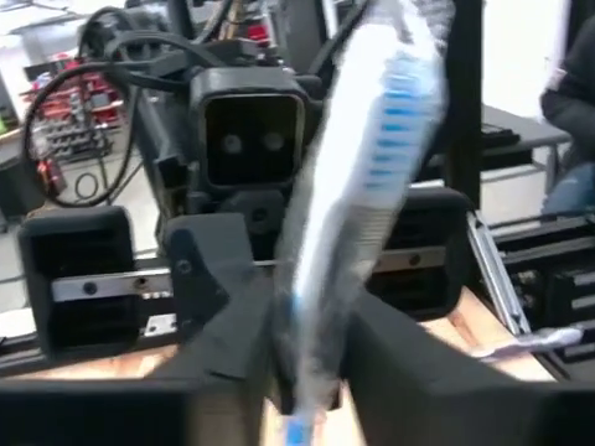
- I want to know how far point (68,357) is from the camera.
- 0.157 m
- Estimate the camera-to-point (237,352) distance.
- 0.066 m
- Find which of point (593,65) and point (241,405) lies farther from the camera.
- point (593,65)
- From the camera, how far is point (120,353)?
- 0.164 m
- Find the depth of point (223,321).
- 0.078 m
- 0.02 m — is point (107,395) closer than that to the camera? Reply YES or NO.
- NO
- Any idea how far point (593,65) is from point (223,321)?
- 1.583 m
